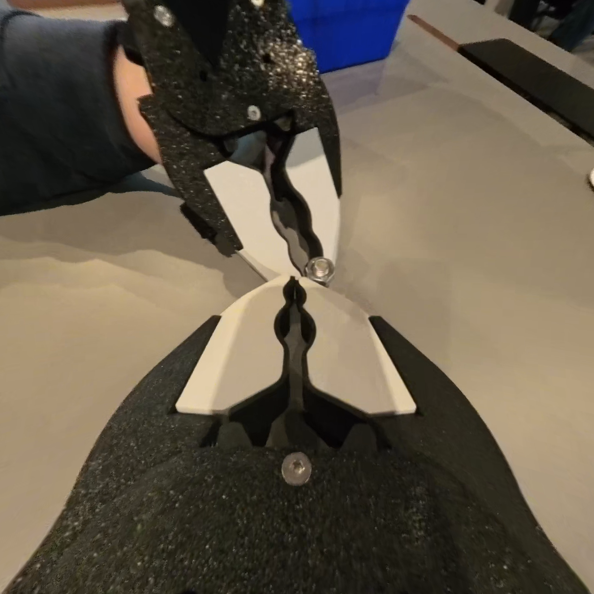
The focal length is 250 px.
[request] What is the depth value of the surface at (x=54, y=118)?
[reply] around 0.148 m
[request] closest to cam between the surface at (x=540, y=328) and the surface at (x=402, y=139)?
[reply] the surface at (x=540, y=328)
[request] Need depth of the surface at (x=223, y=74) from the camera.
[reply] around 0.108 m
